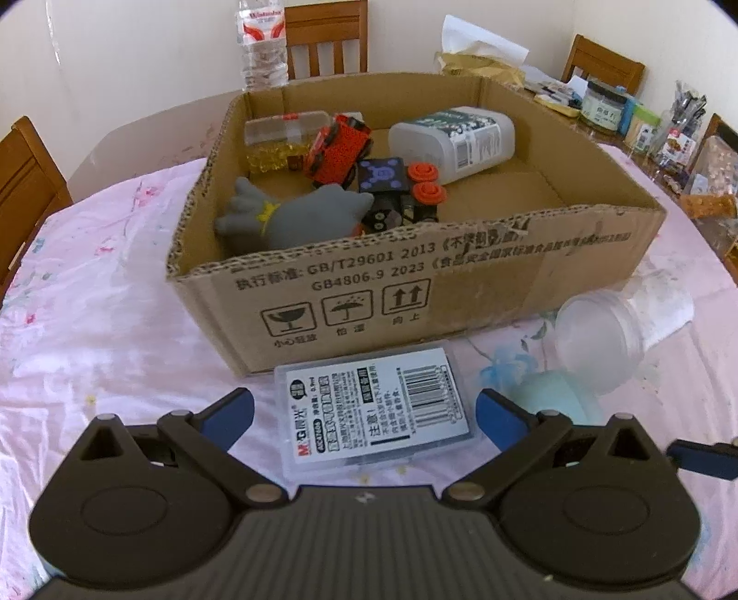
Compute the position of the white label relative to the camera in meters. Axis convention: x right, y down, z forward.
0.004, 0.043, 0.148
